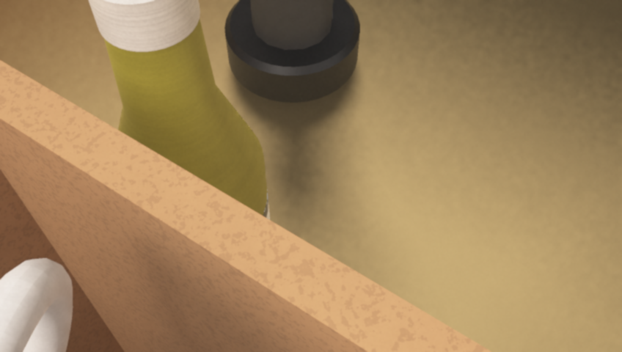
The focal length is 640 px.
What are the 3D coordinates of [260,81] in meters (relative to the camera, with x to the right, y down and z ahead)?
(-0.035, -0.065, 0.437)

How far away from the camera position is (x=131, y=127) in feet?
0.70

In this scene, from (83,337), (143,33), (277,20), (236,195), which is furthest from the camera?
(277,20)

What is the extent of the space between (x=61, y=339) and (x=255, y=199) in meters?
0.11

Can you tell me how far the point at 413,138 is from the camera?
43.5 cm

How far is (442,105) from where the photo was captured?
0.45 m

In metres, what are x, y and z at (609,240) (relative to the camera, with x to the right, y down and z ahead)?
(0.182, 0.039, 0.392)

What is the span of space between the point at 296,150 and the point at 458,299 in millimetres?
142

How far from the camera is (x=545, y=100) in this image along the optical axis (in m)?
0.46

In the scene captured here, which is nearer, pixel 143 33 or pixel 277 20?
pixel 143 33

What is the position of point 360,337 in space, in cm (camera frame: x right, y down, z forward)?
(1.0, 3.2, 12.8)

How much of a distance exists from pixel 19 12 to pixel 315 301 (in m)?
0.46

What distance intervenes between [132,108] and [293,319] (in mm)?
100

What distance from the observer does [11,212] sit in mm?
213

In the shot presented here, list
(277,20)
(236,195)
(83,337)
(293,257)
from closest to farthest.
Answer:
(293,257), (236,195), (83,337), (277,20)

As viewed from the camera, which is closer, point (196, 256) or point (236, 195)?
point (196, 256)

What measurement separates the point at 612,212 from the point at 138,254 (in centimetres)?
32.8

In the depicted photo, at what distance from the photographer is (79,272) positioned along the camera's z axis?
0.811 ft

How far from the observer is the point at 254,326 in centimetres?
16.0

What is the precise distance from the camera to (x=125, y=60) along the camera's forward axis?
186mm

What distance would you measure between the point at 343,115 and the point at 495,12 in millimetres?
162

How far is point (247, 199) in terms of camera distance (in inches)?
9.52

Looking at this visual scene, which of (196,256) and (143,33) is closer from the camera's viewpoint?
(196,256)
